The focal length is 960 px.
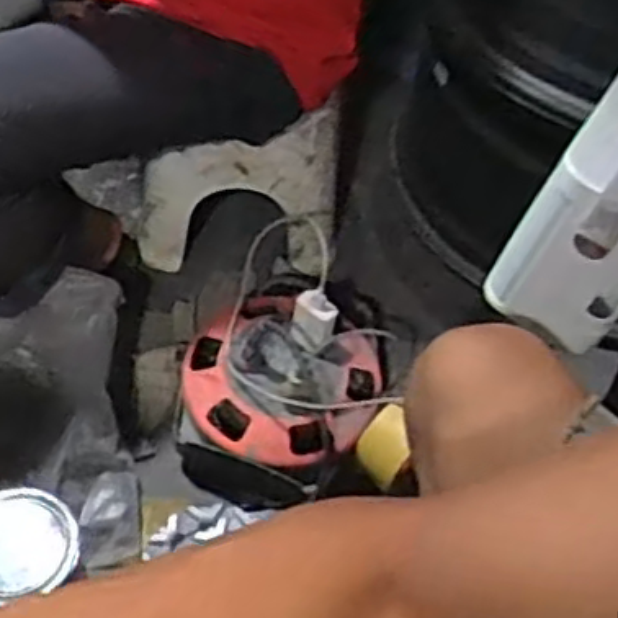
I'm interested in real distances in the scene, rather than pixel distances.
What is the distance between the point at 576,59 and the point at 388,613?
600 mm

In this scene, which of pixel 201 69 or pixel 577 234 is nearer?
pixel 577 234

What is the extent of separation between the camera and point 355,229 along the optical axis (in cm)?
115.0

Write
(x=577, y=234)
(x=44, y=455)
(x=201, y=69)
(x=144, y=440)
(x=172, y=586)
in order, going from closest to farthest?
(x=172, y=586)
(x=577, y=234)
(x=201, y=69)
(x=44, y=455)
(x=144, y=440)

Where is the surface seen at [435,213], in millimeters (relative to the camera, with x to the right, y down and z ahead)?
(135, -103, 1041)

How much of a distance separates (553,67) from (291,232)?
0.360m

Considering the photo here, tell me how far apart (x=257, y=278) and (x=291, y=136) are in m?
0.165

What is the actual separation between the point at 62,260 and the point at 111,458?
0.669 ft

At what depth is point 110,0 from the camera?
0.880 metres

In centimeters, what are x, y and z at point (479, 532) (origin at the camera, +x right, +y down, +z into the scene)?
(6.8, 8.9, 40.1)

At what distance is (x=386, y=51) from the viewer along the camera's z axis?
4.894 feet

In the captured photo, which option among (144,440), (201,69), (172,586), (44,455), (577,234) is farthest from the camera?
(144,440)

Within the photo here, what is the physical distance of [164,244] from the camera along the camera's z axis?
1122 mm

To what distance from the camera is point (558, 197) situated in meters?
0.682

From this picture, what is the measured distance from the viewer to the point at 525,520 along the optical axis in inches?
15.46

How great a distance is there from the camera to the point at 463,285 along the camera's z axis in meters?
1.151

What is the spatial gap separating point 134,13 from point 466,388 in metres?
0.464

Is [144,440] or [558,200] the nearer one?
[558,200]

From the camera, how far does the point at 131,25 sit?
2.696ft

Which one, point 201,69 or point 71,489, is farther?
point 71,489

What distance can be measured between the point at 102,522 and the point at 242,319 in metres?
0.259

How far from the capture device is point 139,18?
0.833 meters

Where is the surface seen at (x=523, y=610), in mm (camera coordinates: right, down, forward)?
(87, 123, 412)
